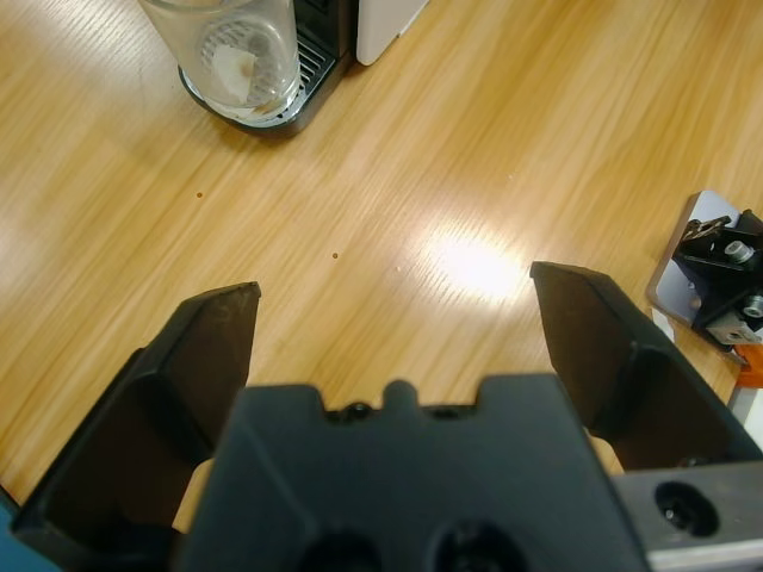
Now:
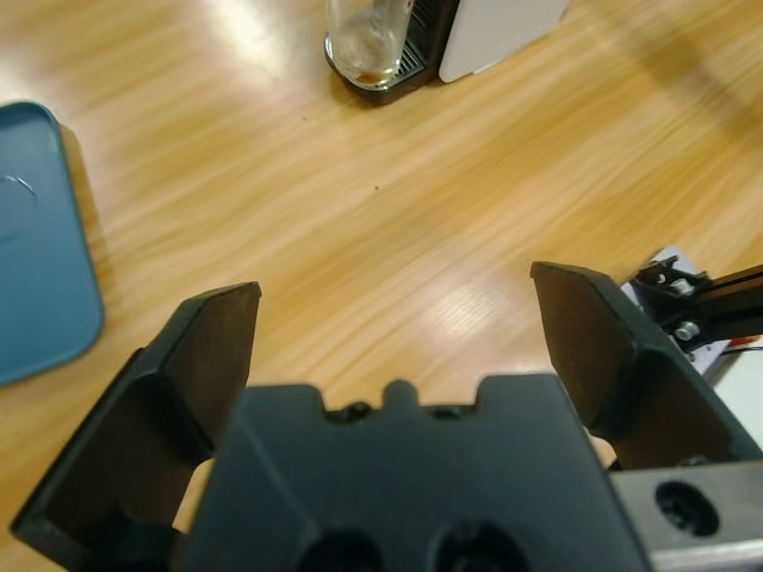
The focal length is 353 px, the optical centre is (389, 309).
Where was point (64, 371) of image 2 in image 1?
out of view
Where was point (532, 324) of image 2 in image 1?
hidden
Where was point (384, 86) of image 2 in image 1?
[290, 111]
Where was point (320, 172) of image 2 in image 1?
[253, 263]
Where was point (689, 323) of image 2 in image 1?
[758, 298]
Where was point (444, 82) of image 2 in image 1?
[366, 66]
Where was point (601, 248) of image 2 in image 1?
[628, 222]
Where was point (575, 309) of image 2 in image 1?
on the gripper
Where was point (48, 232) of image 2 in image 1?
out of view
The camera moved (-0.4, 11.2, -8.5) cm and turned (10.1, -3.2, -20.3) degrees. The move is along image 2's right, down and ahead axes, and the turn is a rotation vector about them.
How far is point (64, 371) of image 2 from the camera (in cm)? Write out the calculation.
In image 1: out of view, so can't triangulate
Depth ≈ 26.8 cm
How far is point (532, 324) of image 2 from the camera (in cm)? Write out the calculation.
In image 1: hidden, so can't triangulate
Depth ≈ 32.7 cm
